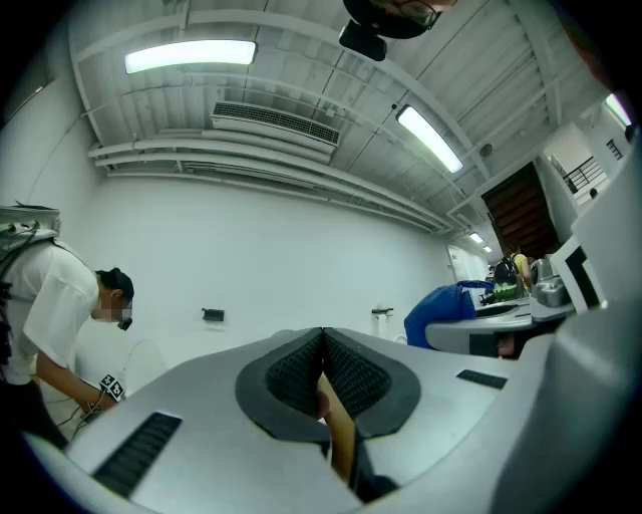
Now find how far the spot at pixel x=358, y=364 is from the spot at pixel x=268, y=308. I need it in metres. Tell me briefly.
Just about 1.5m.
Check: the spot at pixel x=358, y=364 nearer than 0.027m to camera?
no
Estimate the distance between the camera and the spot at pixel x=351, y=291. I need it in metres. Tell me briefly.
About 1.8m from the camera.
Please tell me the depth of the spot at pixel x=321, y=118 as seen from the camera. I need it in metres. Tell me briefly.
Maybe 1.4m.
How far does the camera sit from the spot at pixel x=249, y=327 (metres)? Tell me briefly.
Somewhere near 1.2m.
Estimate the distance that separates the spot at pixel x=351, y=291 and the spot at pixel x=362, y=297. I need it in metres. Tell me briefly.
About 0.2m, straight-line.
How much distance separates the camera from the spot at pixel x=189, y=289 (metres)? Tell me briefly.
1.1m from the camera.
